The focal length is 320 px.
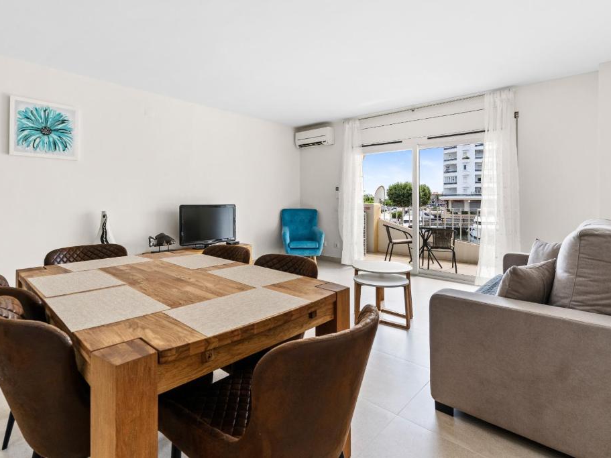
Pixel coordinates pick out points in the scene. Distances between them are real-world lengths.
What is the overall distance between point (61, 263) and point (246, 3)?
7.17ft

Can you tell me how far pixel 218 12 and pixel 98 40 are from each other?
3.99 ft

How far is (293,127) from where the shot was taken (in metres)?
6.07

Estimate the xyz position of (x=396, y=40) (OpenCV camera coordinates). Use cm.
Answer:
(79, -166, 288)

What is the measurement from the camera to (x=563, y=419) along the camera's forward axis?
1.38 meters

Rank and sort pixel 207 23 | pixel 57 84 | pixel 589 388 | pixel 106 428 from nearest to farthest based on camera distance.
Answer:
pixel 106 428 → pixel 589 388 → pixel 207 23 → pixel 57 84

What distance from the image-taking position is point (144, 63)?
3206mm

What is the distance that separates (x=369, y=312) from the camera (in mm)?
884

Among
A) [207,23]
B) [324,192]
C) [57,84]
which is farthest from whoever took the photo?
[324,192]

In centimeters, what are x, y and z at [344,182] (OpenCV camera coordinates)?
(64, -78, 548)

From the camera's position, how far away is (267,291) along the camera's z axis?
4.11 ft

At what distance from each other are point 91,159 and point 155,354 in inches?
146

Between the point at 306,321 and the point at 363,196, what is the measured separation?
449 centimetres

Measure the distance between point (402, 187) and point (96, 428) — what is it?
5.18m

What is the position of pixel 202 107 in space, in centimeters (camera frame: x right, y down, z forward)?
(-150, -177, 465)

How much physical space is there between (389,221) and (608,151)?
2914 mm

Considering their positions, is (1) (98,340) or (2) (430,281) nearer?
(1) (98,340)

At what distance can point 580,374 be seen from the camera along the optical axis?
1.34 metres

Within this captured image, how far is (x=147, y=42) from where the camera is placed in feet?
9.20

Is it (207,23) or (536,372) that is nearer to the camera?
(536,372)

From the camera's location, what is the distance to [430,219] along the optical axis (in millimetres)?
4970

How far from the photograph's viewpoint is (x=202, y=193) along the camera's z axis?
15.4 feet
